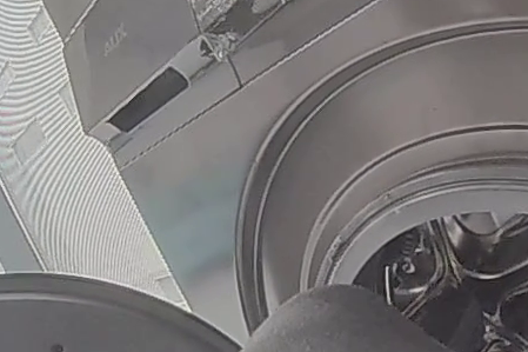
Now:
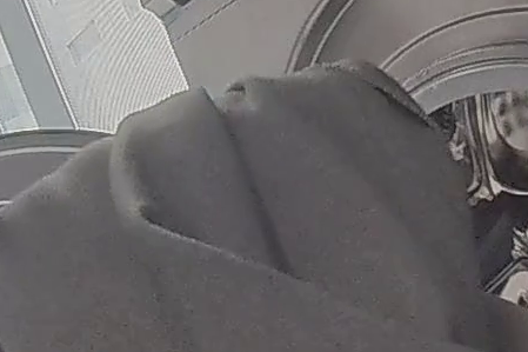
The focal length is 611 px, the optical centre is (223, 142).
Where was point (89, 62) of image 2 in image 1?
[34, 165]
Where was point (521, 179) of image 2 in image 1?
[485, 263]
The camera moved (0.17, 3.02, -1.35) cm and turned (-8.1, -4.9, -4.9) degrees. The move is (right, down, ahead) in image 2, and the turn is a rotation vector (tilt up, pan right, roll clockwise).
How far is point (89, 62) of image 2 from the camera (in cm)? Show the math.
In image 1: (34, 165)
Lens distortion: small
With the camera's turn undone = (34, 165) rotated by (8.1, 4.9, 4.9) degrees = (91, 65)
Parallax in y = 65 - 62 = 3 px, too small to triangulate
Depth ~ 243.1 cm
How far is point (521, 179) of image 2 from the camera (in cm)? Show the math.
In image 1: (485, 263)
Lens distortion: too large to triangulate
Depth ~ 64.1 cm
